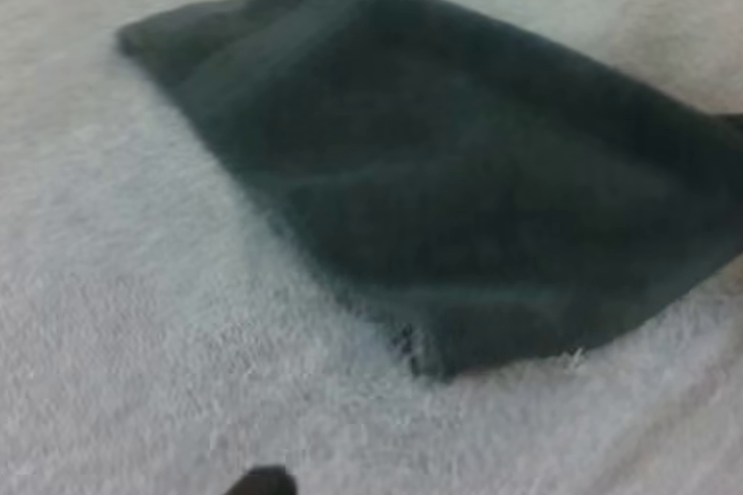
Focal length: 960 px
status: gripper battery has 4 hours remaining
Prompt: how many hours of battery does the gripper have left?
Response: the gripper has 4 hours of battery left.

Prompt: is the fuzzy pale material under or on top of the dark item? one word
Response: under

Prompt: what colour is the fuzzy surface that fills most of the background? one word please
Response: white

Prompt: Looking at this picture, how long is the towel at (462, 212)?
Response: Approx. 271 mm

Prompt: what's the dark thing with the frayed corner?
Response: a piece of cloth

